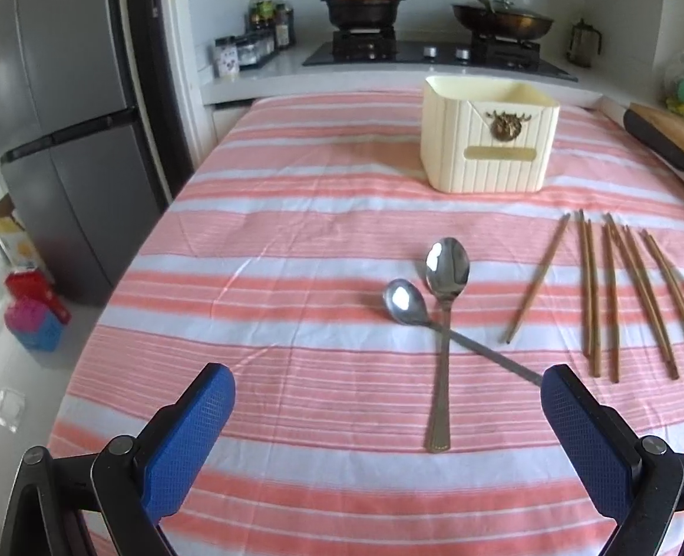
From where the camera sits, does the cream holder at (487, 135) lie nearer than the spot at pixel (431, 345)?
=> No
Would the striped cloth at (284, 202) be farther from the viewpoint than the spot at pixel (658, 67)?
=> No
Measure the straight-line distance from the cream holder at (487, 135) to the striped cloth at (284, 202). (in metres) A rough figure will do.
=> 0.26 m
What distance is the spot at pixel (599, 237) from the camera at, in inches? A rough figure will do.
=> 14 in
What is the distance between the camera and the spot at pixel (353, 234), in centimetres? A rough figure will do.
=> 39 cm
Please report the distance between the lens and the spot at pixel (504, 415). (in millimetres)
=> 227 mm
